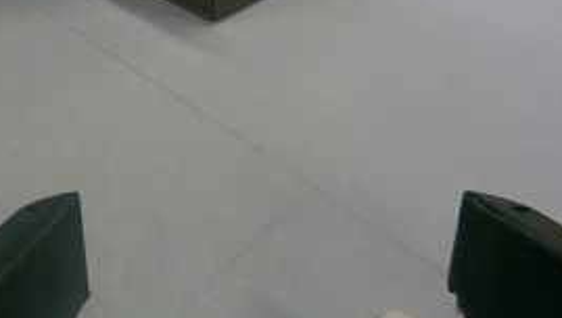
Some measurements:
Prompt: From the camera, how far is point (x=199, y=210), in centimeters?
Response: The camera is 16.9 centimeters from point (x=199, y=210).

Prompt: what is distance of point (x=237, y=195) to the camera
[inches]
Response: About 6.9 inches.

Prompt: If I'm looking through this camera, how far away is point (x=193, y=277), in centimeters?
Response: Maybe 14.9 centimeters.

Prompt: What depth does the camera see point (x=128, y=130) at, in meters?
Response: Somewhere near 0.196 meters.

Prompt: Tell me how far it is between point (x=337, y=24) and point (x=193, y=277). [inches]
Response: Somewhere around 7.0 inches.

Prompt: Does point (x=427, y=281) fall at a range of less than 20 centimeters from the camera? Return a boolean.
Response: True

